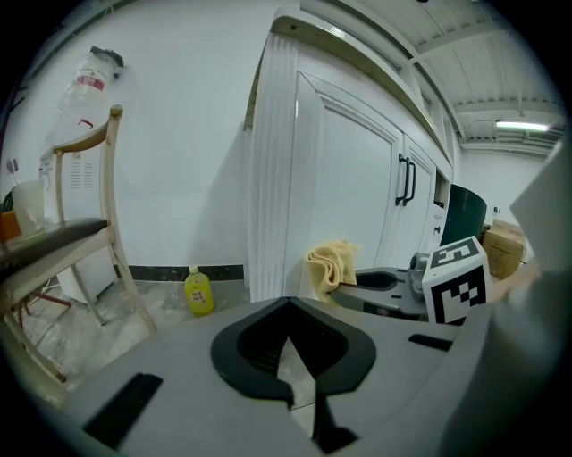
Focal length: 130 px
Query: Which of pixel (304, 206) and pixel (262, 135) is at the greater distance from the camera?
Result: Pixel (304, 206)
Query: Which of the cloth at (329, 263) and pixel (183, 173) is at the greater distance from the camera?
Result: Pixel (183, 173)
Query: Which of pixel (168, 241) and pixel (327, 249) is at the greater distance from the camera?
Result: Pixel (168, 241)
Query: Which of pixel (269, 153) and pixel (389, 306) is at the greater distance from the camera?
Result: Pixel (269, 153)
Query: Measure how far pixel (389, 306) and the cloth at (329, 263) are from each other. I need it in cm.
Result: About 8.7 cm
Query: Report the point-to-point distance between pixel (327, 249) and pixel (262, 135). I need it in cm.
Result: About 17.4 cm
